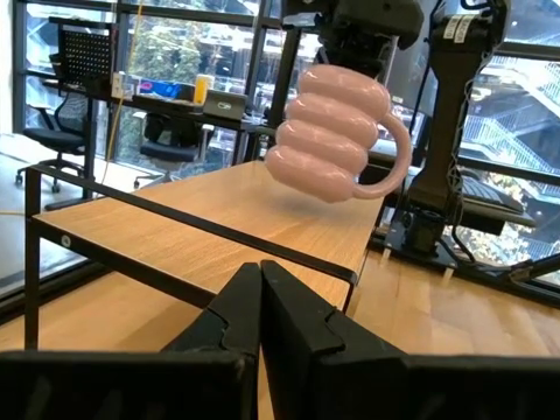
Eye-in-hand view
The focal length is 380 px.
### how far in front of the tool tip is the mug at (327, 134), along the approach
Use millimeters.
209 millimeters

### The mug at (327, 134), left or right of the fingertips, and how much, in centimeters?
right 7.1 centimeters

